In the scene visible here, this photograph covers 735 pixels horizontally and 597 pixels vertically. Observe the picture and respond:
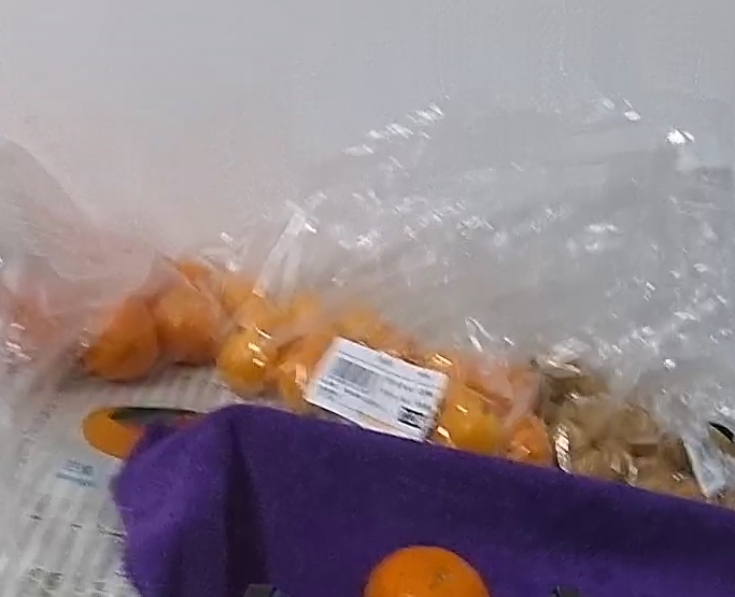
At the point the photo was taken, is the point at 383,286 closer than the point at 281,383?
No

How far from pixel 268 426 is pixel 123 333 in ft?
0.340

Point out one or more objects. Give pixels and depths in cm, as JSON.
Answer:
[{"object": "purple towel", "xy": [642, 546], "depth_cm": 24.7}]

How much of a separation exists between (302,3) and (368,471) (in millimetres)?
266

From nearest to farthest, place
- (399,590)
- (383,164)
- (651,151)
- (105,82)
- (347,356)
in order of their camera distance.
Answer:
1. (399,590)
2. (651,151)
3. (347,356)
4. (383,164)
5. (105,82)

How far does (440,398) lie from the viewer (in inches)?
11.72

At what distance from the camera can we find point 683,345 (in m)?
0.321

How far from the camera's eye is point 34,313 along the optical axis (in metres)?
0.245

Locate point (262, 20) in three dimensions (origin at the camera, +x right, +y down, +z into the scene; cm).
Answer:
(-6.2, -16.3, 35.7)

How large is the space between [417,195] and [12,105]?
260 millimetres

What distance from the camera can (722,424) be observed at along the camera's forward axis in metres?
0.294

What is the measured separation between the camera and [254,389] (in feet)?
1.020

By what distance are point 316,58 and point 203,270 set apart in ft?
0.450

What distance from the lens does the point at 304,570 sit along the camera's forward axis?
206mm

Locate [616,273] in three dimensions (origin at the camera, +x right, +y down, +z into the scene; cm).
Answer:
(13.7, -1.7, 35.1)

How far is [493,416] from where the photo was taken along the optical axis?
297 millimetres

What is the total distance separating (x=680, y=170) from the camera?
1.247 feet

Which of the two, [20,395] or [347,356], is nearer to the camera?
[20,395]
